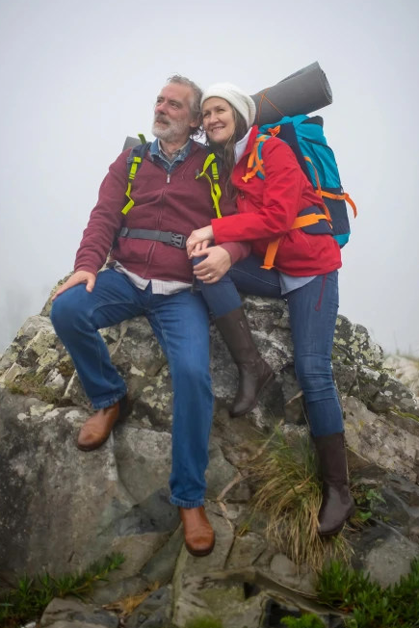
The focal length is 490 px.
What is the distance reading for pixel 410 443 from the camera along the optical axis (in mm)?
5532

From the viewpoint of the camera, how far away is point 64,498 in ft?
13.8

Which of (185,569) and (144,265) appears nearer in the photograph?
(185,569)

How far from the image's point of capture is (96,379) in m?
4.43

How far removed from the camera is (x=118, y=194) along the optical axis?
16.4 ft

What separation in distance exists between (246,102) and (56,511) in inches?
165

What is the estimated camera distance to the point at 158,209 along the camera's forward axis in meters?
4.88

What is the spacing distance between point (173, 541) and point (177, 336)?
1.72 meters

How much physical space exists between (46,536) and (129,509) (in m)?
0.70

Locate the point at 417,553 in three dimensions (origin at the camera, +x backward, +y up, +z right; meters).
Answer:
(-4.13, -2.00, 1.74)

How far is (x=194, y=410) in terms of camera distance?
3.93m

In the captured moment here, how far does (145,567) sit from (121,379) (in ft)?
5.27

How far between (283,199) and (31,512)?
3.48 m

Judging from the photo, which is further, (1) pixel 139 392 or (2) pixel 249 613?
(1) pixel 139 392

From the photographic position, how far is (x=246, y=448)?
475 cm

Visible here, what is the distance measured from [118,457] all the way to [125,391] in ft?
1.99

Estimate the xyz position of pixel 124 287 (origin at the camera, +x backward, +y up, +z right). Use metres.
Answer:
(-4.67, 0.25, -0.81)

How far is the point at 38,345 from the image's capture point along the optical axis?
575 cm

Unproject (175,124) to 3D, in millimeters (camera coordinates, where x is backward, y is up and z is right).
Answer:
(-5052, 1956, -349)

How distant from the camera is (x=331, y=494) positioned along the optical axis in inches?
167
